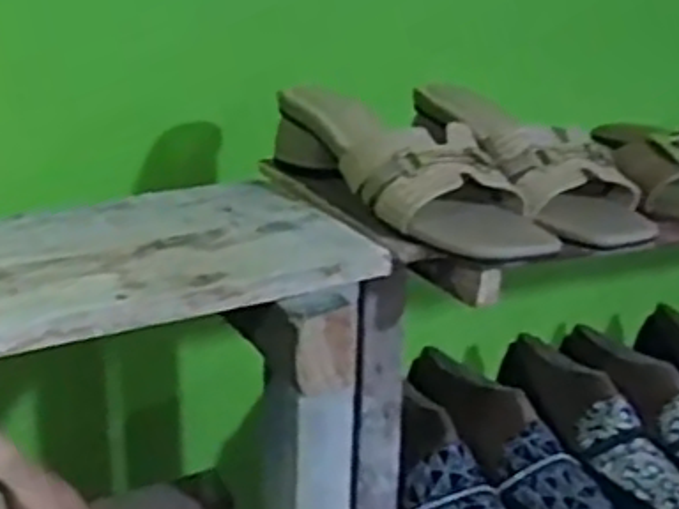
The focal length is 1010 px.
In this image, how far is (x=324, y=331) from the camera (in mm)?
543

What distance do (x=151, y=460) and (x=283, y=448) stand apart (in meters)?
0.30

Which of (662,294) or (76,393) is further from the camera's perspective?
(662,294)

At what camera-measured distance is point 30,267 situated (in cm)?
53.6

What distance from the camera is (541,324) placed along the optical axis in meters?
1.14

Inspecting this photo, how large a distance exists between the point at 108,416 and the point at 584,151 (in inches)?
18.91

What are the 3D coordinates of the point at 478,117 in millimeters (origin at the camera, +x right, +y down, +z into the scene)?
(101, -100, 746)

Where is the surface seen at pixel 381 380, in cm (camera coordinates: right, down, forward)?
(2.8, 8.7, 69.5)

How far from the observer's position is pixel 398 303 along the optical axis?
0.68m

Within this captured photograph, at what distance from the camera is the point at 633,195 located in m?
0.69

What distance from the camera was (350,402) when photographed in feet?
2.17

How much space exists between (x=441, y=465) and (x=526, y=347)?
198 millimetres

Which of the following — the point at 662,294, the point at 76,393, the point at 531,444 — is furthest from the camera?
the point at 662,294

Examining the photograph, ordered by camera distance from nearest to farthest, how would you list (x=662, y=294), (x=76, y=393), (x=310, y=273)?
(x=310, y=273) → (x=76, y=393) → (x=662, y=294)

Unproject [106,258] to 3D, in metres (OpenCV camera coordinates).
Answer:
(-0.128, 0.002, 0.552)

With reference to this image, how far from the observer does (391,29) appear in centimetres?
80.8

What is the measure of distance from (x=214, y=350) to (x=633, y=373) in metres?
0.37

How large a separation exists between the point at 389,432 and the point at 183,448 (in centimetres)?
30.2

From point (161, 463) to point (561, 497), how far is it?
377 mm

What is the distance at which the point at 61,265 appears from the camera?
1.769 ft

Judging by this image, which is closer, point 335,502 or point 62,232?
point 62,232

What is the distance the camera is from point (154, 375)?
3.011 feet
